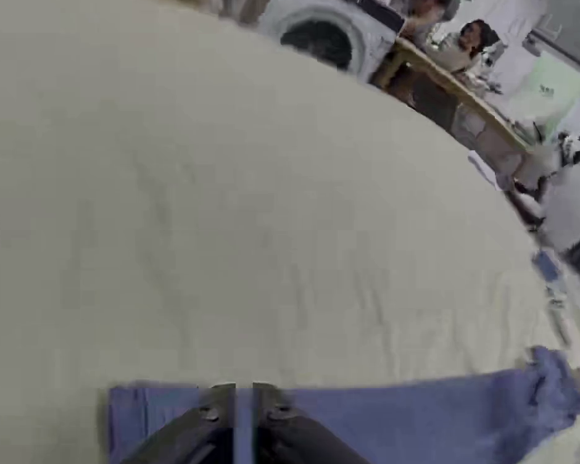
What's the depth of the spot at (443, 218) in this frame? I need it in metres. Approximately 0.587 metres.
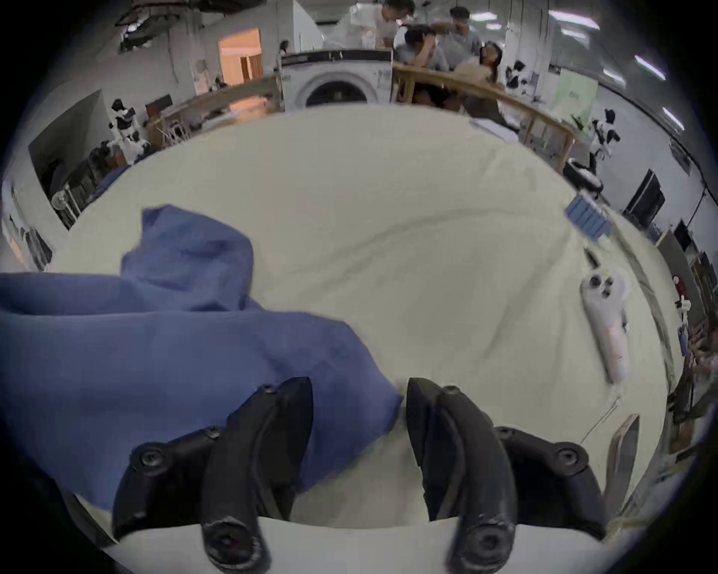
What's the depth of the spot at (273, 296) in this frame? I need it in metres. Approximately 0.144 metres.
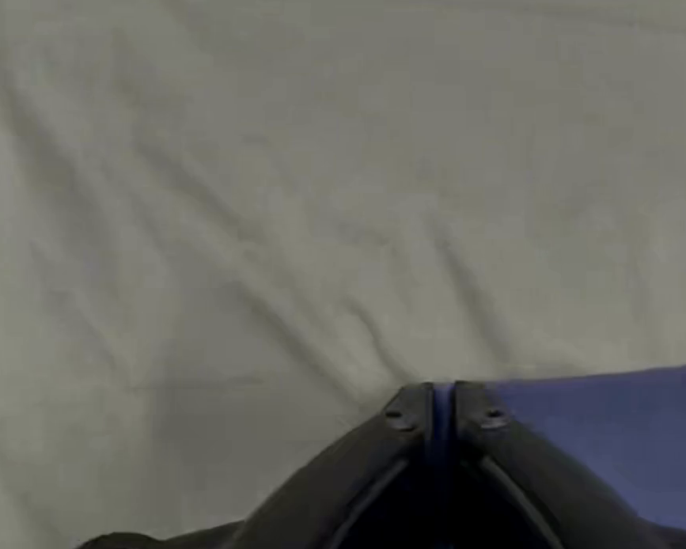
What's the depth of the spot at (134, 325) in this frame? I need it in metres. Approximately 0.139 metres.
